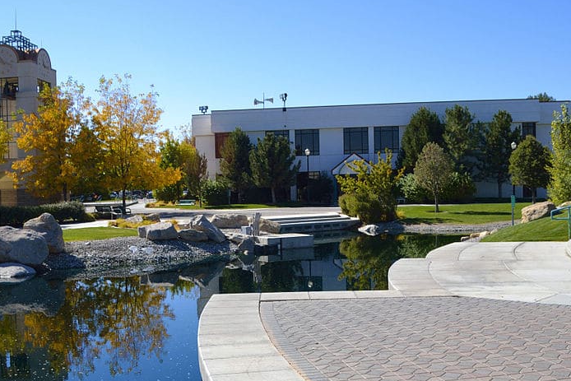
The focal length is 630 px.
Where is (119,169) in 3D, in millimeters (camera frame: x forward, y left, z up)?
(33894, 8985, 1154)

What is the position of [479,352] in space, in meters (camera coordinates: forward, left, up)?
(6.83, -2.11, -1.77)

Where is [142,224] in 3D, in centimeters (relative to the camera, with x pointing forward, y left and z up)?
(2802, 641, -152)

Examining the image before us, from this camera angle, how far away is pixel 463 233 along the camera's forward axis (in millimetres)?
29855

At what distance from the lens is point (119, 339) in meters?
10.2

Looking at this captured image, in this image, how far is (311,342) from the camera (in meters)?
7.44

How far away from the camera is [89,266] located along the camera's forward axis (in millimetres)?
19204

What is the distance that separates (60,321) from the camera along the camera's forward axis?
38.1 ft

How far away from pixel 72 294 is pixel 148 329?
451 centimetres

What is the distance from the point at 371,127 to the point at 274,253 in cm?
3224

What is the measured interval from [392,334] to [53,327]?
6.44m

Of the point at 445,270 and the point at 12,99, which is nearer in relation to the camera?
the point at 445,270

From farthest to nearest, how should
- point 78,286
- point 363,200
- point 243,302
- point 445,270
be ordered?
1. point 363,200
2. point 78,286
3. point 445,270
4. point 243,302

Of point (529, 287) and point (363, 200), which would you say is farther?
point (363, 200)

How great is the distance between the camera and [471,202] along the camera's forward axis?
4799 centimetres

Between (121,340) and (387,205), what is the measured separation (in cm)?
2468

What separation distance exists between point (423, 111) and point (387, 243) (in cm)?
2831

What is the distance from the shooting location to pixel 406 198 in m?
46.8

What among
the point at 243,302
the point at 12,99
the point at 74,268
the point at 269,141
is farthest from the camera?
the point at 269,141

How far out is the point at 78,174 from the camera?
31981mm

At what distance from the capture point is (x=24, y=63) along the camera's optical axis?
128 ft

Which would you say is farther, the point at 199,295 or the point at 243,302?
the point at 199,295

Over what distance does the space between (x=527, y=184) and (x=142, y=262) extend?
33.4m
